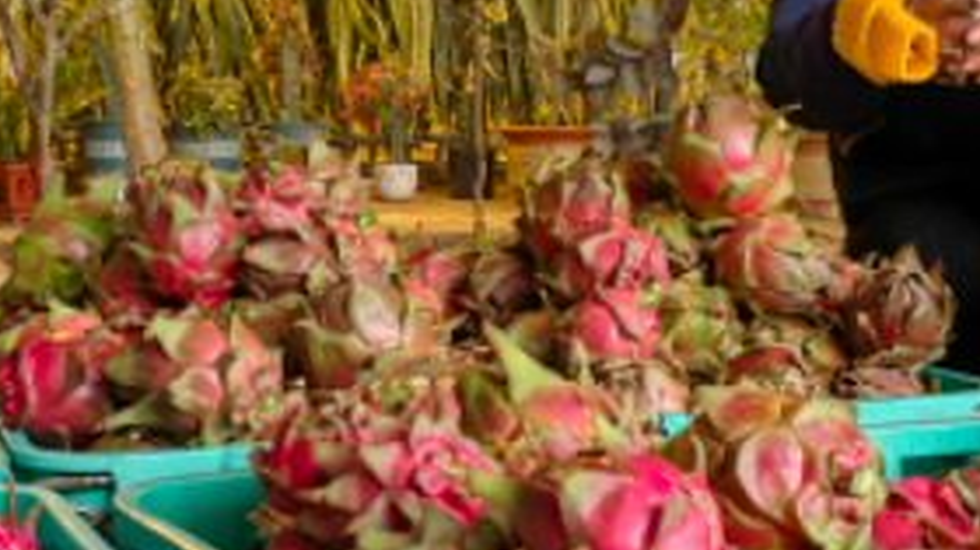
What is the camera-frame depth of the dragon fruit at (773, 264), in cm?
154.6
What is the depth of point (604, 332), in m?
1.39
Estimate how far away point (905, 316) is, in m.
1.52
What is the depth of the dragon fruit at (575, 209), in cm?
153.8
